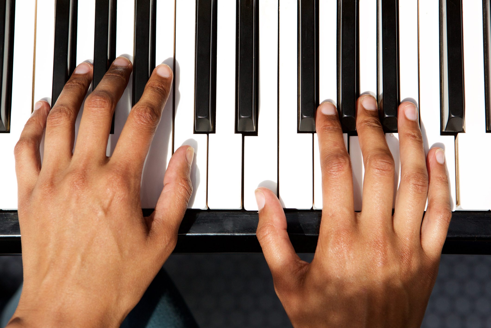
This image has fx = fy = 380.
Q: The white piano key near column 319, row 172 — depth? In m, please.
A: I'd say 0.254 meters.
